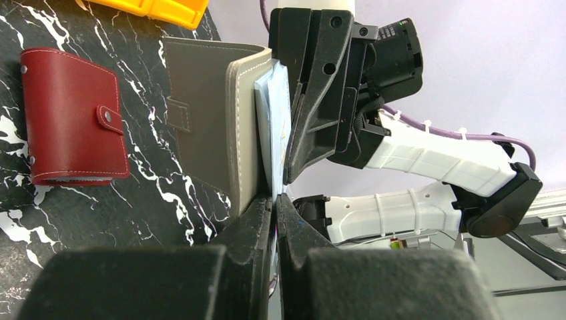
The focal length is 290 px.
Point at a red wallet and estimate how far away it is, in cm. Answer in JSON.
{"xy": [71, 93], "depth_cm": 23.1}
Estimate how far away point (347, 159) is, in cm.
32.6
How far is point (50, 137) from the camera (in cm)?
21.3
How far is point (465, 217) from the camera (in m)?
0.404
